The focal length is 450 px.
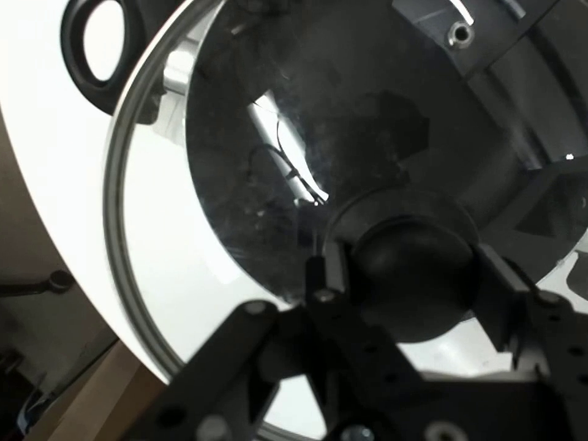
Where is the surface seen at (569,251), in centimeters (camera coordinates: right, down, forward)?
(13.8, 1.5, 21.6)

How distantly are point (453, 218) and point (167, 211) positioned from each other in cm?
30.6

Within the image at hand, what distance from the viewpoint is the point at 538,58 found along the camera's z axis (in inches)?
7.46

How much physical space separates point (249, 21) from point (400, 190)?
0.096 m

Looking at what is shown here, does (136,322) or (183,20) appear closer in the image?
(183,20)

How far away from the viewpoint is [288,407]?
0.487 meters

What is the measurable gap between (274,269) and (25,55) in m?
0.307

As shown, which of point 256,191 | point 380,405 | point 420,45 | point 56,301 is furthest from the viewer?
point 56,301

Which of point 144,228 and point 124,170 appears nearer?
point 124,170

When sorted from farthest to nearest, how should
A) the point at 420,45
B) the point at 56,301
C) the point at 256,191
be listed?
the point at 56,301 → the point at 256,191 → the point at 420,45

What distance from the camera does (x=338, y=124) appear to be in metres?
0.198

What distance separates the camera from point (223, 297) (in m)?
0.445

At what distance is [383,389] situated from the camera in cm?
8.3

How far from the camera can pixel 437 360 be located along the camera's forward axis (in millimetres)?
417

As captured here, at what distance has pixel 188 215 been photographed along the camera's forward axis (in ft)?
1.364

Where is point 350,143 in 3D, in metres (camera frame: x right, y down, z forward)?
(0.025, -0.034, 0.199)

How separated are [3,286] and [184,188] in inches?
52.38

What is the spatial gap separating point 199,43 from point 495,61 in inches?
5.06

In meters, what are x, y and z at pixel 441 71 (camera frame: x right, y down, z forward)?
(0.064, -0.065, 0.192)

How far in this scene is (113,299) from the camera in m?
0.468

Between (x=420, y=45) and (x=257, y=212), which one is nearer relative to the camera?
(x=420, y=45)

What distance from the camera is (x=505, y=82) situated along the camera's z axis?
19.3cm

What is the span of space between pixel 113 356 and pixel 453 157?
67.1 cm
